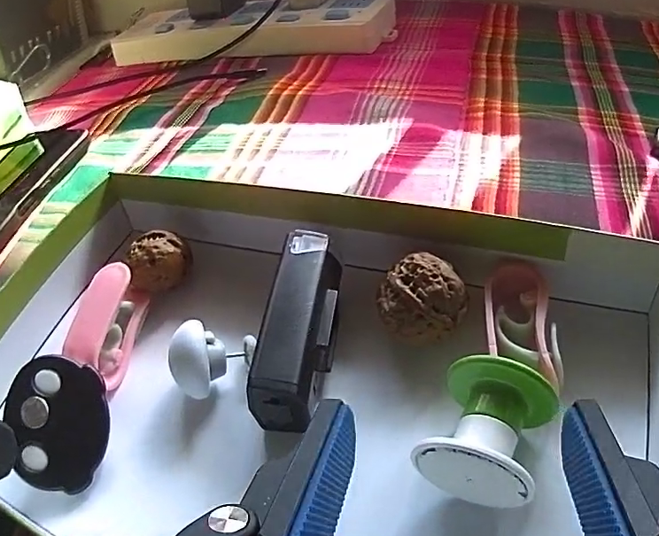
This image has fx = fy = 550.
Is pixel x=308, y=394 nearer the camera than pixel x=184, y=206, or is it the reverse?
pixel x=308, y=394

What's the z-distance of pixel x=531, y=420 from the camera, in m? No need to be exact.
0.14

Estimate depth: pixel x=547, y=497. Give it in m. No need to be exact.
0.14

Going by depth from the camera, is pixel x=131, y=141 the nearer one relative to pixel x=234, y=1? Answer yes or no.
yes

